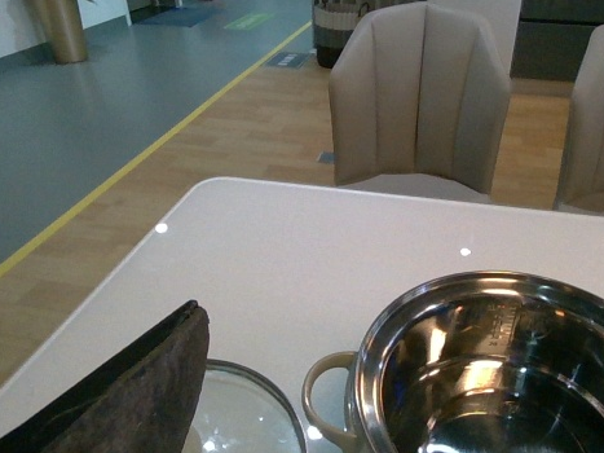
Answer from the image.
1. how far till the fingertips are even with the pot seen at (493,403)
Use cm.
21.9 centimeters
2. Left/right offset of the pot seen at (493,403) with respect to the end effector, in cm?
right: 9.6 centimeters
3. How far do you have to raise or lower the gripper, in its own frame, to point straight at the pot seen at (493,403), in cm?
down: 28.8 centimeters
